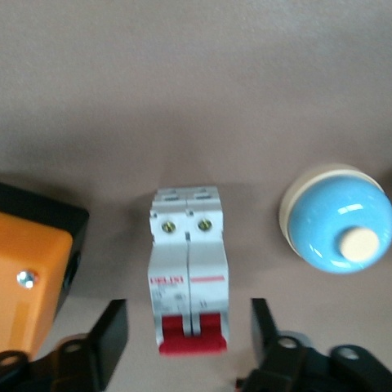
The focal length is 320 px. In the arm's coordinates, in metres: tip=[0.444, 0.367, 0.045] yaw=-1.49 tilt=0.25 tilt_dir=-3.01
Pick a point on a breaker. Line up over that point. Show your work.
Breaker: pixel (189, 269)
Going straight down, the gripper lands at: (188, 312)
Error right in the image ≈ 0.002 m
Error up in the image ≈ 0.033 m
Image right, in the arm's axes = (cos(yaw), sin(yaw)) = (cos(-1.49), sin(-1.49)) = (0.081, -0.997)
Image up, in the arm's axes = (-sin(yaw), cos(yaw)) = (0.997, 0.081)
Move = error right × image right + error up × image up = 0.002 × (0.081, -0.997) + 0.033 × (0.997, 0.081) = (0.033, 0.001) m
Target = tip + move = (0.444, 0.367) + (0.033, 0.001) = (0.477, 0.368) m
Distance to move = √(0.033² + 0.001²) = 0.033 m
Lined up to begin with (within 0.02 m)? 0.033 ≥ 0.02, so no
